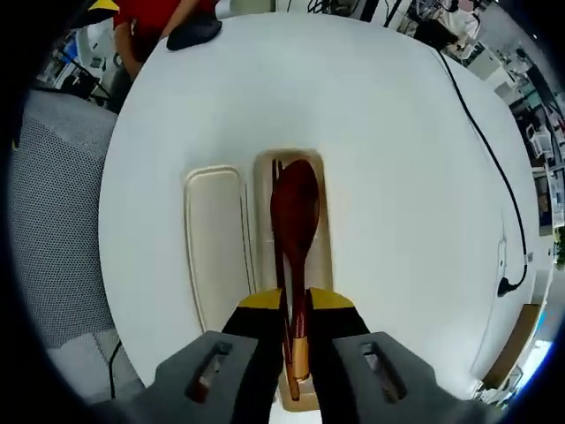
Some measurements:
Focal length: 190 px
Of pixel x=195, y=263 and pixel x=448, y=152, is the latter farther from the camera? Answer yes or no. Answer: Yes.
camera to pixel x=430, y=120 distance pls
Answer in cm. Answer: 17.2
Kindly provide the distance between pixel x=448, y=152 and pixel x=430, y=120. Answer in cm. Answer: 4.7
